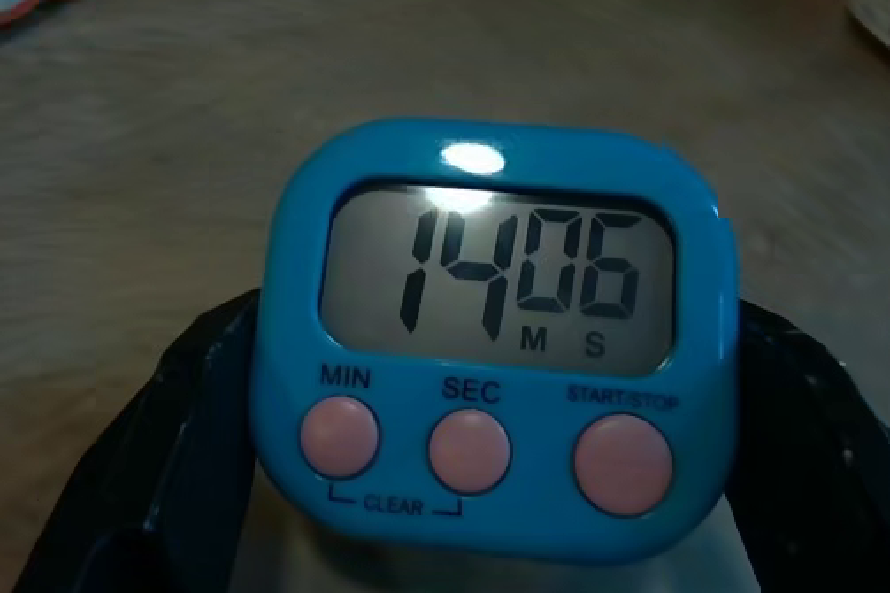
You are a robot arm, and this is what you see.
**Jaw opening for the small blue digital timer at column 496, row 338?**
That'd be about 6.0 cm.

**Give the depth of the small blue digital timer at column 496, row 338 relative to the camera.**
Around 9.0 cm.

